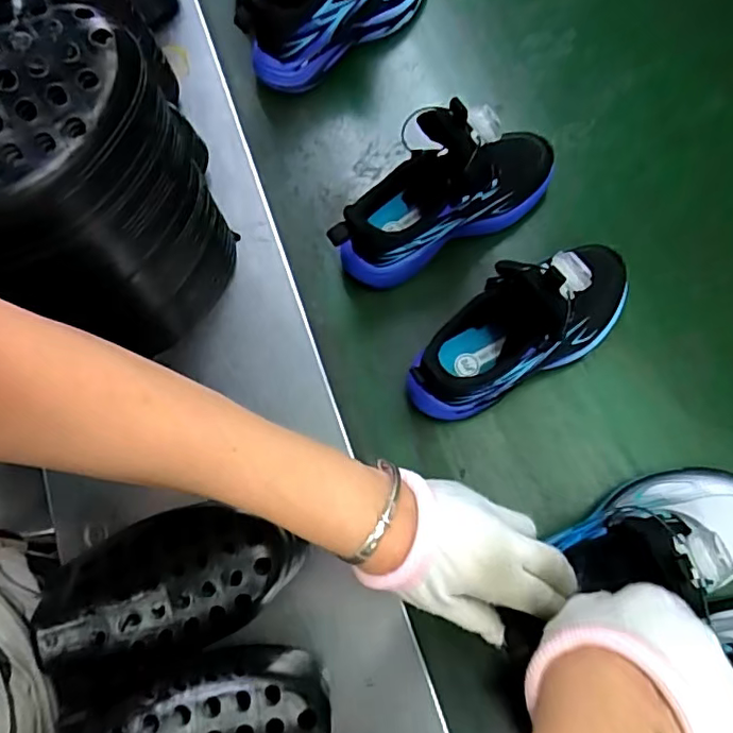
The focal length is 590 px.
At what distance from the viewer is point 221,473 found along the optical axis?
0.930 ft

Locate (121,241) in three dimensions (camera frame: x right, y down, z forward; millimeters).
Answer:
(-152, -77, 369)

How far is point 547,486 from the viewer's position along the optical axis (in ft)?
1.563

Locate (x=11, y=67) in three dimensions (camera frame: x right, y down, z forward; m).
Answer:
(-0.171, -0.144, 0.287)

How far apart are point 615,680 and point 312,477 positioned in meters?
0.158

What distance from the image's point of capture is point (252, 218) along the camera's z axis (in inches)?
20.69

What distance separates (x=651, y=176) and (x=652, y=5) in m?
0.222

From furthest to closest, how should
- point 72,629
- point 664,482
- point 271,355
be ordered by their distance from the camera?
point 271,355 > point 664,482 > point 72,629

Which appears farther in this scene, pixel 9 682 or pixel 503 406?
pixel 503 406

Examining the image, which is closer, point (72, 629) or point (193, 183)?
point (72, 629)

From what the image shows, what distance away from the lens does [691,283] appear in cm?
52.0

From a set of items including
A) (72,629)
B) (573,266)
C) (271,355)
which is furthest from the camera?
(271,355)

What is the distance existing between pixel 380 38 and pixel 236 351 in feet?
1.155

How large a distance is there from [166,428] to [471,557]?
17.2 cm

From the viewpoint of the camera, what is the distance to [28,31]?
0.962 feet

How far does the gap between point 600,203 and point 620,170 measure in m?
0.041

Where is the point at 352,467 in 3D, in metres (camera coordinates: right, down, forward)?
(-0.008, 0.055, 0.320)

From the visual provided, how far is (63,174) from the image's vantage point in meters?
0.303

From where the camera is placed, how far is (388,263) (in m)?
0.489

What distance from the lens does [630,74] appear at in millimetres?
578

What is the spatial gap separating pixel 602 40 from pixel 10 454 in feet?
2.046

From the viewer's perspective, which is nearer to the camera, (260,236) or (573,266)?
(573,266)

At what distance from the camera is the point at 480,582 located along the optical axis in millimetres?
321
